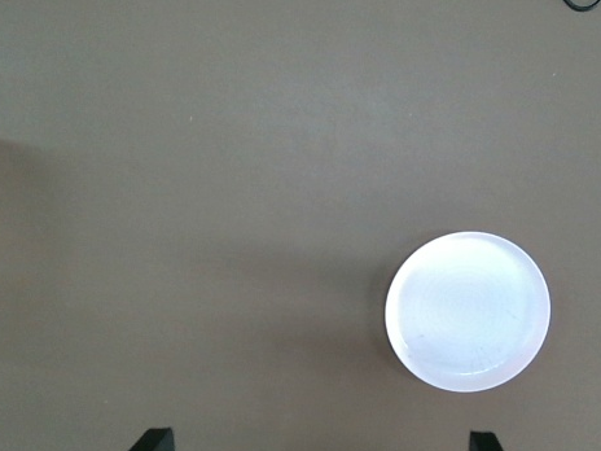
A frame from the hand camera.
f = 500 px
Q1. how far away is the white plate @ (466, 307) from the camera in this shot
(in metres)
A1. 0.57 m

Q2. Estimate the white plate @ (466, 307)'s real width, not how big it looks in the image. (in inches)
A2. 7 in

